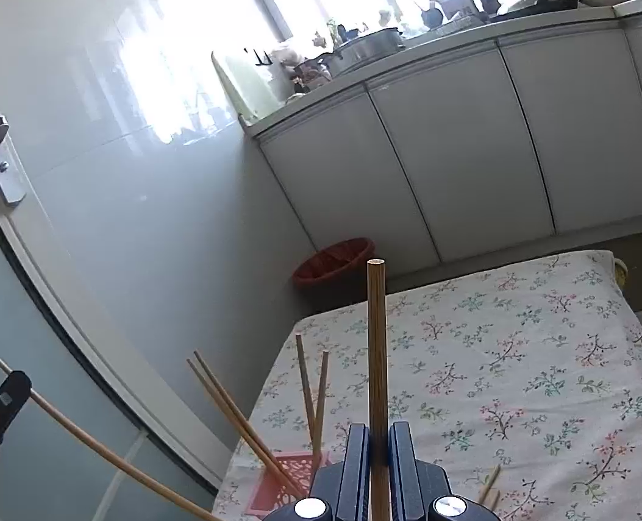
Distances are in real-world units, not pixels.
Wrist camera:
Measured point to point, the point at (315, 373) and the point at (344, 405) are 113 mm apart.
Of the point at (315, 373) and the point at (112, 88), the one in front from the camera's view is the point at (315, 373).
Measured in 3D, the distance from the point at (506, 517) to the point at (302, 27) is 1899 mm.
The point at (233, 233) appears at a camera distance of 995 mm.
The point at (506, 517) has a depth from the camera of 250 mm.
